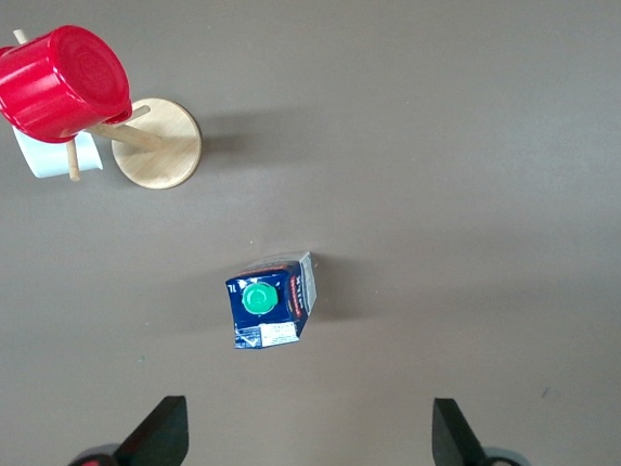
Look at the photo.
Measured along the approach axis, the fingertips are short of the cup seen at (47, 159) by 289mm.
From the fingertips, the distance to the green cap seen at (259, 298) comes to 272mm.
On the wrist cam picture, the cup seen at (47, 159) is away from where the fingers aim, vertically, by 148mm up.
